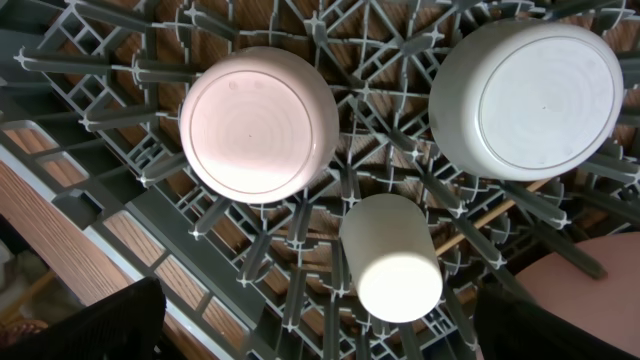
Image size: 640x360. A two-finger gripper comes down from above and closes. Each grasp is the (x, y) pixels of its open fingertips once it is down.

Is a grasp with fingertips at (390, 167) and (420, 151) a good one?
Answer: No

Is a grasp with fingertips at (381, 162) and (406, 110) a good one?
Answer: No

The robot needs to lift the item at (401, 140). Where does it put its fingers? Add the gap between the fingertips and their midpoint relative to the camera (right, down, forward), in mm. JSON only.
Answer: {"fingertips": [[386, 148], [416, 131]], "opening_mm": 28, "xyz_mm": [67, -34, 273]}

